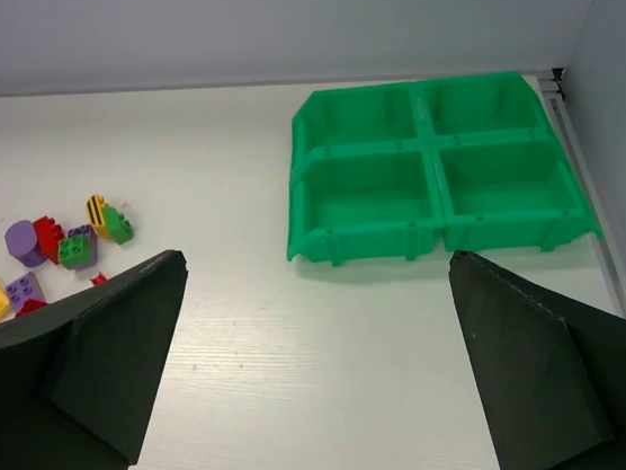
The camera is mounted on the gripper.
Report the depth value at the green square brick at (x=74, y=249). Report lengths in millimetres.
The green square brick at (x=74, y=249) sits about 556 mm away.
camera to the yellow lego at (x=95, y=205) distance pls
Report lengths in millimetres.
Estimated at 603 mm.
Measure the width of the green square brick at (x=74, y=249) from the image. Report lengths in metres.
Around 0.037 m across.
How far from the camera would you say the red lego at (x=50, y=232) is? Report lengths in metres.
I'd estimate 0.584 m.
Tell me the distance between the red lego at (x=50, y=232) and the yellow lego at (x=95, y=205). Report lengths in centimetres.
approx 6.5 cm
